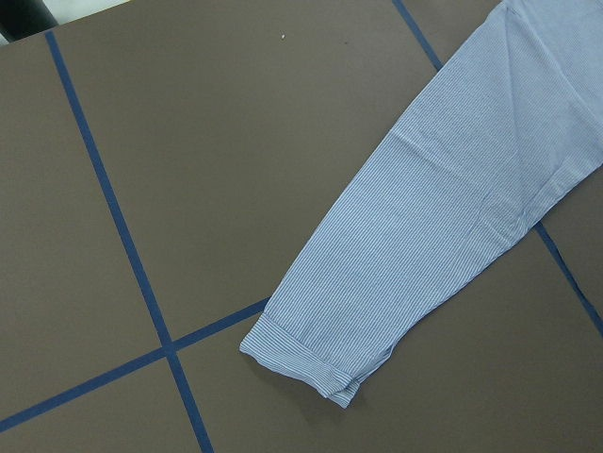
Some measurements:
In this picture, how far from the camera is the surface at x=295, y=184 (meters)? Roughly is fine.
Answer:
Around 0.48m.
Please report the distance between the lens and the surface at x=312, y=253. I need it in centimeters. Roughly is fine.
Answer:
The surface at x=312, y=253 sits about 45cm away.
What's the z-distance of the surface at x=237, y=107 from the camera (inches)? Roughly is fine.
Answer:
Estimated at 20in.
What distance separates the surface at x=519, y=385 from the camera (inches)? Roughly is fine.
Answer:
17in, roughly.
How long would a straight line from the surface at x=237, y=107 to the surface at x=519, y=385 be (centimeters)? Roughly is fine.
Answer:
Around 42cm.
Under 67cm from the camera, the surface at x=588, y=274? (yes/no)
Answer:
Yes
